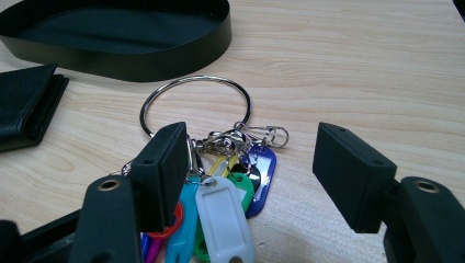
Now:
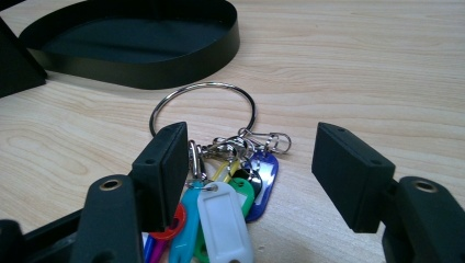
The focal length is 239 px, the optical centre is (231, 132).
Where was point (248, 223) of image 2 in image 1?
[248, 218]
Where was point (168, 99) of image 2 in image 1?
[158, 92]
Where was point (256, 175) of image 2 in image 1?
[254, 170]
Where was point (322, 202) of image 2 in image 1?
[321, 196]
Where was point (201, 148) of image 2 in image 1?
[196, 142]
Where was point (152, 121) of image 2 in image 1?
[143, 114]
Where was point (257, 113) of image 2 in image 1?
[252, 107]
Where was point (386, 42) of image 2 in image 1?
[376, 38]
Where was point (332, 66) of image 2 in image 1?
[325, 61]
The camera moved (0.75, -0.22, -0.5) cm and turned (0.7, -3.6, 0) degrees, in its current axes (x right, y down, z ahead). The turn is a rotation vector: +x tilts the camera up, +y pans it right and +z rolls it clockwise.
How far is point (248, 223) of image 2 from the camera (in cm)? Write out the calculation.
In image 1: (248, 218)
Lens distortion: small
Corrected for the turn = (248, 218) rotated by (-0.7, 3.6, 0) degrees = (263, 222)
Shift in x = 263 - 248 = 15 px
Pixels from centre = 263 - 231 = 32 px
Depth = (focal length * move right - pixels from centre * move ahead) / shift = (239 * 0.75 - 32 * (-0.5)) / 15 = (179.25 - (-16)) / 15 = 195.25 / 15 = 13.0 cm
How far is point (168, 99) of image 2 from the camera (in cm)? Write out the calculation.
In image 1: (158, 92)
Lens distortion: small
Corrected for the turn = (158, 92) rotated by (-0.7, 3.6, 0) degrees = (174, 96)
Shift in x = 174 - 168 = 6 px, too small to triangulate
Depth: about 21.5 cm
